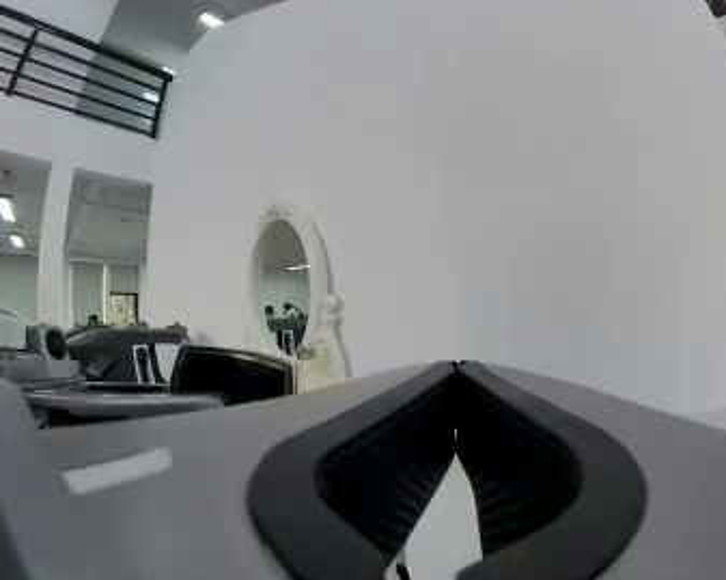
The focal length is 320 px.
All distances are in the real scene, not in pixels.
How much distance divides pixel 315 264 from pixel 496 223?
0.703 meters

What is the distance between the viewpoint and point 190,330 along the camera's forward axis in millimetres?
2195

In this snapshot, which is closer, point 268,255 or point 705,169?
point 705,169

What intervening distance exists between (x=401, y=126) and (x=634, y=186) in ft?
2.592

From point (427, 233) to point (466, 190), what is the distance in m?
0.185

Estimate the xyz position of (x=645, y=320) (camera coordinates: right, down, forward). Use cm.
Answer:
(66.1, 11.0, 60.7)

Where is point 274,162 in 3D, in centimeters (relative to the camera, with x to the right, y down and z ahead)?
(-45.0, -59.3, 154.5)

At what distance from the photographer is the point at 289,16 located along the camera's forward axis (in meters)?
1.580

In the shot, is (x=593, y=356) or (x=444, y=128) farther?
(x=444, y=128)

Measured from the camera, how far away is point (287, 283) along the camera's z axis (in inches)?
60.26

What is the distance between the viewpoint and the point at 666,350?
576mm

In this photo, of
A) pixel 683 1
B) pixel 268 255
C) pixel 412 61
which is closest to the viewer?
pixel 683 1

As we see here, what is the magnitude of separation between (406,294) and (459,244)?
24.7 cm

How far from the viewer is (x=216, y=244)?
6.314 ft

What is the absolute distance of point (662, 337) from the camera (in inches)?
22.91

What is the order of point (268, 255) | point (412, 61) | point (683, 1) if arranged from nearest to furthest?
1. point (683, 1)
2. point (412, 61)
3. point (268, 255)

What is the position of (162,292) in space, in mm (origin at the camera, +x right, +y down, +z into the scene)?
(-1585, 69, 2589)

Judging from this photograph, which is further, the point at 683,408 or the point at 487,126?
the point at 487,126

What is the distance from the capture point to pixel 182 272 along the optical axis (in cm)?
229.3

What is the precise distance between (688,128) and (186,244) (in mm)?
2686

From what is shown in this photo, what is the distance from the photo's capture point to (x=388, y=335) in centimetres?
112.2

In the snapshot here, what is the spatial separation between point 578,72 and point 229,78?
7.346ft

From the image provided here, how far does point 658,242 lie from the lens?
0.568 metres
